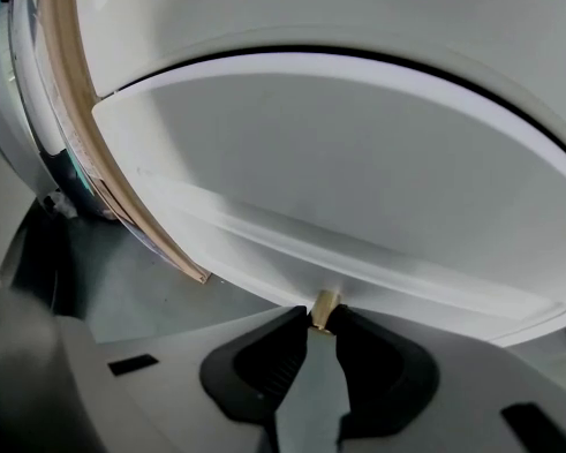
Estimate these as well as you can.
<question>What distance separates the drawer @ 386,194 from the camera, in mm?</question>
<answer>Roughly 45 millimetres.</answer>
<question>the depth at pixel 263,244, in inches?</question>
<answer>Roughly 4.1 inches.</answer>
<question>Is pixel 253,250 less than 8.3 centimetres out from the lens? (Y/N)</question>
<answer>N.</answer>
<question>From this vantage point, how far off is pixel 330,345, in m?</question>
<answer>Roughly 0.225 metres.</answer>
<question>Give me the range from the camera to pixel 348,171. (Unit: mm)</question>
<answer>Roughly 46 millimetres.</answer>
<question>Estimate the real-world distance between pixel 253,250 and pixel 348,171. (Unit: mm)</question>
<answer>Roughly 84 millimetres.</answer>
